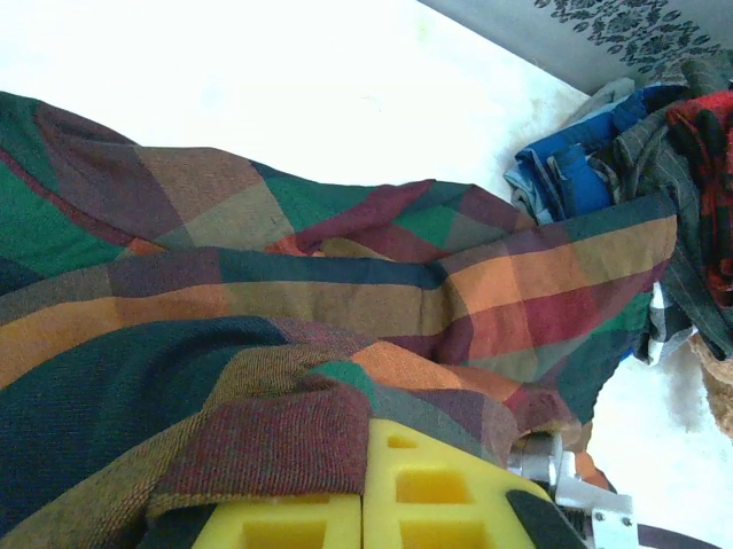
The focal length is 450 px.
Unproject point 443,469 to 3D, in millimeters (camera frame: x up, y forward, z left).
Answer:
(-31, 71, -12)

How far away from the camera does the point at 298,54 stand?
334 millimetres

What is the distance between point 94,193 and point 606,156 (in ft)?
1.242

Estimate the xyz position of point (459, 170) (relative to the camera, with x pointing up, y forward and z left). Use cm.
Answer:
(9.3, 40.5, -8.3)

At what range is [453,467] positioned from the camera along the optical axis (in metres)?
0.071

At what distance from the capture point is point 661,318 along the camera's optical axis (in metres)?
0.383

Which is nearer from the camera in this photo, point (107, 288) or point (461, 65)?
point (107, 288)

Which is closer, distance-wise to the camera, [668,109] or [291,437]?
[291,437]

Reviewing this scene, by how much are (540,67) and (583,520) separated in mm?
470

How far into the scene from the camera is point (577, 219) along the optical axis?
1.181 ft

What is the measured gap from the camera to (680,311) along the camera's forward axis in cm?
38.6

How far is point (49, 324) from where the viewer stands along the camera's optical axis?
0.203m

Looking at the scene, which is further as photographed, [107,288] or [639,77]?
[639,77]

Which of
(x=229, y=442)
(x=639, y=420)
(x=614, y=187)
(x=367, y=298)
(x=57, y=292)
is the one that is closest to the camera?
(x=229, y=442)

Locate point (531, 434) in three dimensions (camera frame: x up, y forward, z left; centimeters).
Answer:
(-7.7, 21.6, -7.9)

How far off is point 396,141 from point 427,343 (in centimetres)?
16.8

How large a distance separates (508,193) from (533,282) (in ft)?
0.415

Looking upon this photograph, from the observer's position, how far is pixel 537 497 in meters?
0.062

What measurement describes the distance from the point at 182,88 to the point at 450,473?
0.295m

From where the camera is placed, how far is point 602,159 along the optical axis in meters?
0.380

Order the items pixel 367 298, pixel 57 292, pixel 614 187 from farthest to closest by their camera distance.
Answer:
1. pixel 614 187
2. pixel 367 298
3. pixel 57 292

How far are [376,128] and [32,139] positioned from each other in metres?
0.230

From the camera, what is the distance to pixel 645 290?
36.1 centimetres
